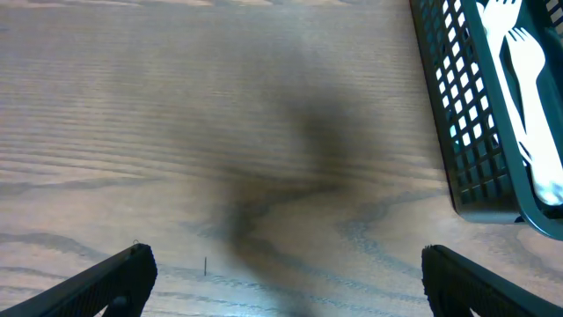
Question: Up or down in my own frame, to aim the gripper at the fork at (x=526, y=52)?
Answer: In gripper coordinates, pointing straight at the fork at (x=526, y=52) requires the gripper to move up.

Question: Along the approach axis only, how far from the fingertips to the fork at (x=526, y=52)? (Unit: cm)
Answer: The forward distance from the fingertips along the approach axis to the fork at (x=526, y=52) is 19.1cm.

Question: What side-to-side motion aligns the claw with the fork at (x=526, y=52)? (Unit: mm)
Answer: Measured sideways from the fingers, the position of the fork at (x=526, y=52) is 211mm right.

